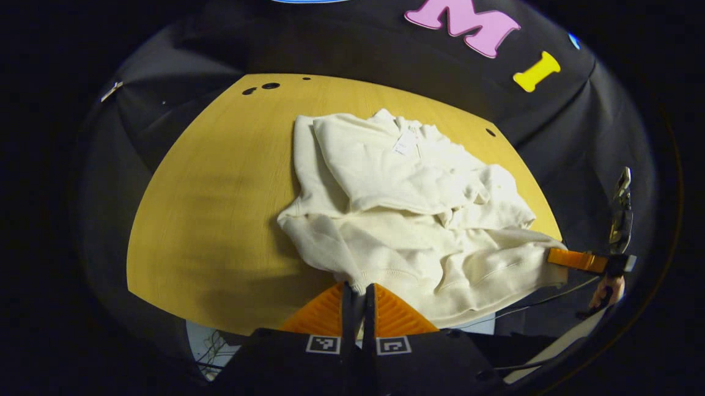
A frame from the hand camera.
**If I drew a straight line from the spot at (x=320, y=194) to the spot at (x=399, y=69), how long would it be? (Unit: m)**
0.543

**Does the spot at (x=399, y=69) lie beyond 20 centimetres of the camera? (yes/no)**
yes

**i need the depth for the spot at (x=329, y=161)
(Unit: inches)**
10.4

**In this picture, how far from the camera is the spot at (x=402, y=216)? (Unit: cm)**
25.8

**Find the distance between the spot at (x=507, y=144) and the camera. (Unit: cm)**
60.6

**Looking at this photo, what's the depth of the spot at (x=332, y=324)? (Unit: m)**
0.080

